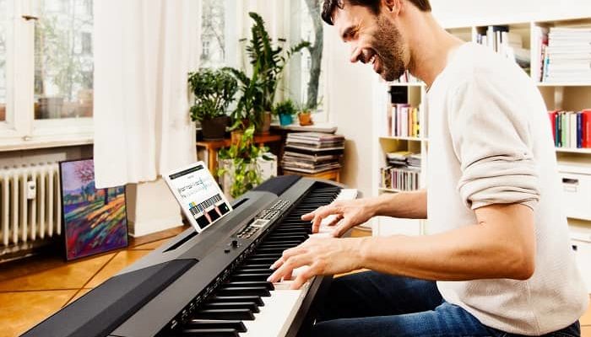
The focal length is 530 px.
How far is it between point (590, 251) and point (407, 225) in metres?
1.16

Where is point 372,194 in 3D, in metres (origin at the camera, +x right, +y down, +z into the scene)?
(0.59, 0.20, 4.08)

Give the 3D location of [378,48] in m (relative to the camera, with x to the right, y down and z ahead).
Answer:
(0.19, -0.28, 1.21)

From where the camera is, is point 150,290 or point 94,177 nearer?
point 150,290

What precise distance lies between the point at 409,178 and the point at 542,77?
3.58ft

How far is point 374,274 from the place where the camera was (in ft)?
4.96

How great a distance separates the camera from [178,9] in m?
3.89

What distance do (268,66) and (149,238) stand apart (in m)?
1.64

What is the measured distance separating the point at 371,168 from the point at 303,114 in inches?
29.7

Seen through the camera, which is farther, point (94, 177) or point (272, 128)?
point (272, 128)

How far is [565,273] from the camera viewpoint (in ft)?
3.47

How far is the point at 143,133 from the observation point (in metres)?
3.77

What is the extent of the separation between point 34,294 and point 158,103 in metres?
1.58

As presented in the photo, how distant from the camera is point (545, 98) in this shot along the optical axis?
10.6 ft

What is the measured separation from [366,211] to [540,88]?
215 centimetres

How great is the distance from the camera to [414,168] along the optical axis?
3.72m

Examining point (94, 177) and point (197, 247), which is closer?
point (197, 247)

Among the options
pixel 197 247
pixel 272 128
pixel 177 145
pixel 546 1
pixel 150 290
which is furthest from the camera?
pixel 272 128

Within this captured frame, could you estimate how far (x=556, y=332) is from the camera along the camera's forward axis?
3.43 ft

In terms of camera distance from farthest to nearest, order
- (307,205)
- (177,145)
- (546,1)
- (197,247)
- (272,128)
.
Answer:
1. (272,128)
2. (177,145)
3. (546,1)
4. (307,205)
5. (197,247)

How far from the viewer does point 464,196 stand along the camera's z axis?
955 mm

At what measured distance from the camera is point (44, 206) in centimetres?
344

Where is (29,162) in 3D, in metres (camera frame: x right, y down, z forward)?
(-1.73, -0.04, 3.45)
